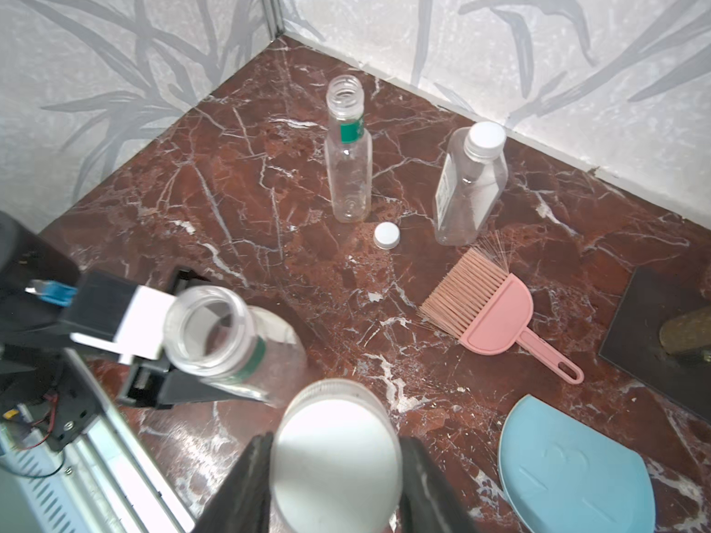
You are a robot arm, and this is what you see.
(1) Find the pink brush and give the pixel. Not visible? Then just say 'unknown'.
Solution: (489, 309)
(2) Find a white bottle cap. Give the pixel, then the depth in millimetres. Not visible? Then just say 'unknown'.
Solution: (333, 470), 88 mm
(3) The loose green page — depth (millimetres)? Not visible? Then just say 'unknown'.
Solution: unknown
(4) How far does the blue dustpan lie from the point of view of this shot (millimetres)? Not visible? Then just say 'unknown'.
Solution: 360
(5) Is the squarer bottle nearer than 300 mm to the camera or not? Return a boolean. Not visible? Then just say 'unknown'.
Solution: false
